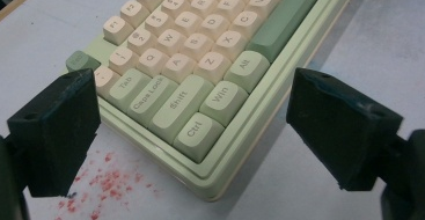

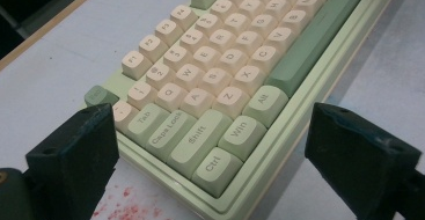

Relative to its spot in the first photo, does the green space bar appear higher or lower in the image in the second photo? Lower
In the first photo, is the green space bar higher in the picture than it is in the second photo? Yes
